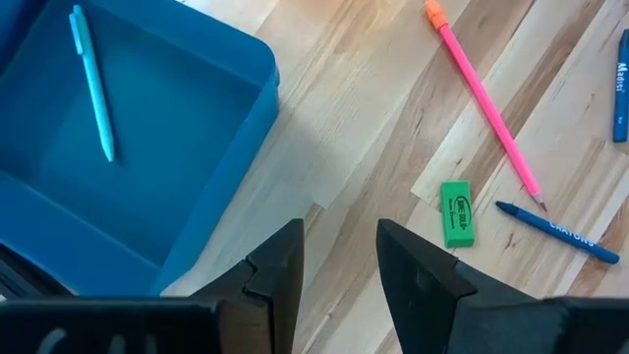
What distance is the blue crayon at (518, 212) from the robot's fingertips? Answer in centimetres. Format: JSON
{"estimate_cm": 18.3}
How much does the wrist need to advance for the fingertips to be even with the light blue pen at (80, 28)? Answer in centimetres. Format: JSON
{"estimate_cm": 19.5}
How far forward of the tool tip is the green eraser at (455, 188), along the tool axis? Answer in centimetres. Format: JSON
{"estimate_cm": 12.4}
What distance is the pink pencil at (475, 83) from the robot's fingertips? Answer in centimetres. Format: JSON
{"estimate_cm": 19.7}
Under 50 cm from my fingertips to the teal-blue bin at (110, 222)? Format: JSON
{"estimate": true}
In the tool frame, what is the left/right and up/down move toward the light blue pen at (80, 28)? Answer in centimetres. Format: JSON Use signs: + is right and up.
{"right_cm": -21.0, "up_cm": 8.5}
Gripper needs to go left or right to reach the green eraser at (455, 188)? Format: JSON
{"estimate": "right"}
